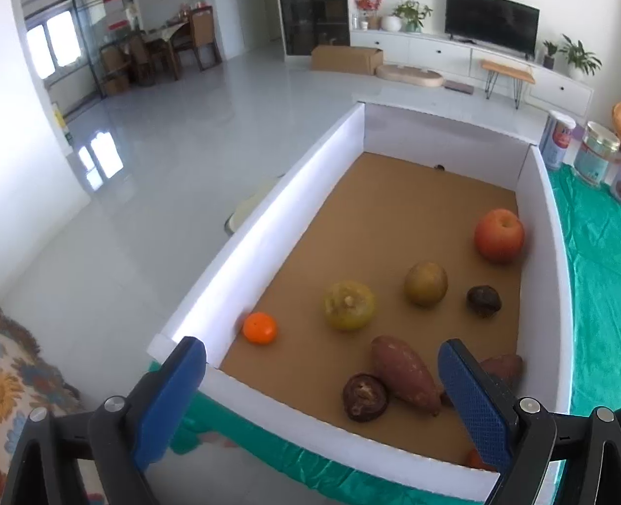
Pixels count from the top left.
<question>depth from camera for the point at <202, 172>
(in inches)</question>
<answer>62.2</answer>
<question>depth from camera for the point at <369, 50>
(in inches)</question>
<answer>89.5</answer>
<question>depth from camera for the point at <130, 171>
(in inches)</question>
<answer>67.7</answer>
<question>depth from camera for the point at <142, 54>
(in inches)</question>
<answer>118.3</answer>
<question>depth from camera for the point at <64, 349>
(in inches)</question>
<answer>35.1</answer>
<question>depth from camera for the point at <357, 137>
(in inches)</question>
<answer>18.4</answer>
